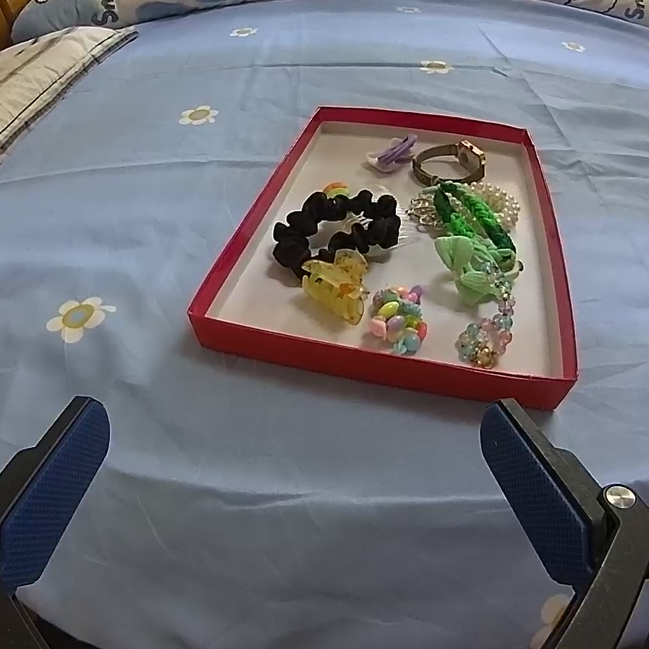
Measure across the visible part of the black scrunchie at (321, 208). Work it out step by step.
True span: about 8.7 cm
Opposite edges: (274, 247), (396, 204)
Apparent span = sqrt((396 - 274)^2 + (247 - 204)^2) = 129 px
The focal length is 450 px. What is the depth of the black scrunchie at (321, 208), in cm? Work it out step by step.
Distance from the camera = focal length * true span / apparent span = 450 * 8.7 / 129 = 30.3 cm
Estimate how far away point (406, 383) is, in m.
0.22
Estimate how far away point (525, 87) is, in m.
0.48
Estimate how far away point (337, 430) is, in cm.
21.2
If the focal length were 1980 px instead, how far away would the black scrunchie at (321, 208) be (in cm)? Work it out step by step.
Distance from the camera = focal length * true span / apparent span = 1980 * 8.7 / 129 = 133.5 cm
